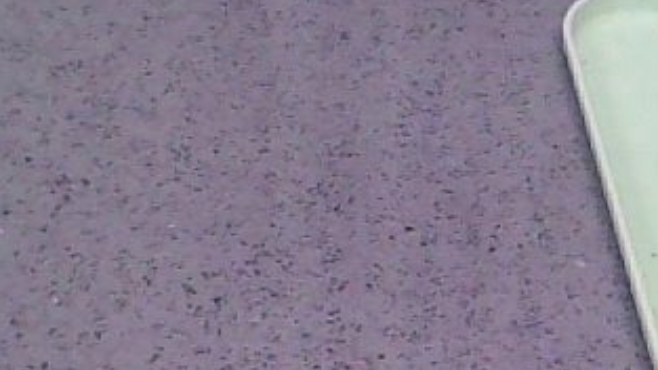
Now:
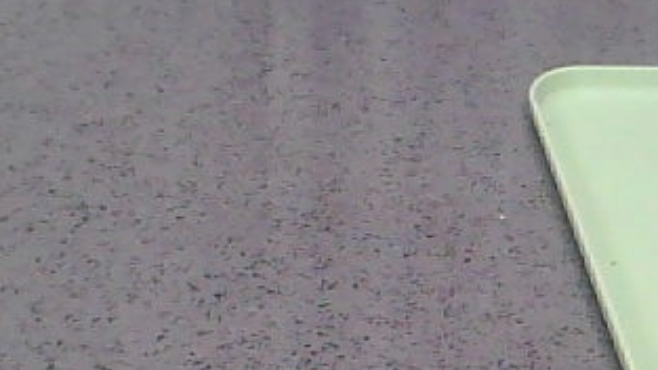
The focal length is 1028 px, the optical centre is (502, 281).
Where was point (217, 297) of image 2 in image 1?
[216, 303]
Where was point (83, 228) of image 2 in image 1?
[64, 210]
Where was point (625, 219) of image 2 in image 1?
out of view
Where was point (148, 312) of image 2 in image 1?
[140, 323]
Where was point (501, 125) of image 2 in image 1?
[530, 61]
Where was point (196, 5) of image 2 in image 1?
out of view
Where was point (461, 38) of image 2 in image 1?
out of view
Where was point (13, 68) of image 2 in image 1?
out of view
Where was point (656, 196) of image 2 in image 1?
out of view
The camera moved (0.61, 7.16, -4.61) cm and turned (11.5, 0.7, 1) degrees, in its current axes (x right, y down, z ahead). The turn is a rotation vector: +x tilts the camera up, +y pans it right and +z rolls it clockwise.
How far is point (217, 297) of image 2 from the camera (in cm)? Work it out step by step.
Match in image 1: (216, 303)
Lens distortion: small
Without the rotation = (216, 303) rotated by (-11.5, -0.7, -1) degrees = (197, 519)
Disparity in y = 519 − 297 = 222 px
Pixels from centre = 519 − 281 = 238 px
Depth = (focal length × move down − pixels from centre × move ahead) ÷ disparity = (1028 × 7.16 − 238 × (-4.61)) ÷ 222 = (7360.48 − (-1097.18)) ÷ 222 = 8457.66 ÷ 222 = 38.1 cm
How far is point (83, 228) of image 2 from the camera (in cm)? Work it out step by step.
Match in image 1: (64, 210)
Lens distortion: small
Without the rotation = (64, 210) rotated by (-11.5, -0.7, -1) degrees = (46, 425)
Disparity in y = 425 − 228 = 197 px
Pixels from centre = 425 − 281 = 144 px
Depth = (focal length × move down − pixels from centre × move ahead) ÷ disparity = (1028 × 7.16 − 144 × (-4.61)) ÷ 197 = (7360.48 − (-663.84)) ÷ 197 = 8024.32 ÷ 197 = 40.7 cm
